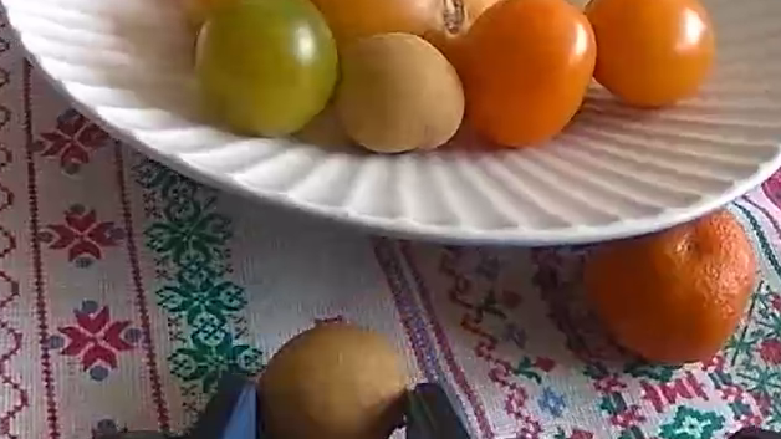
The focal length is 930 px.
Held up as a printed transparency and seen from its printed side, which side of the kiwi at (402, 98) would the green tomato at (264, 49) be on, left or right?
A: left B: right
A

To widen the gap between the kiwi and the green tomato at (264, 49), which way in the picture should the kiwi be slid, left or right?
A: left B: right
B

